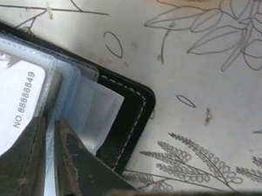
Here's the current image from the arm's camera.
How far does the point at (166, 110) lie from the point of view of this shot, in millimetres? 145mm
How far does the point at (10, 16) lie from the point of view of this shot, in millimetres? 147mm
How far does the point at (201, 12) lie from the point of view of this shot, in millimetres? 133mm
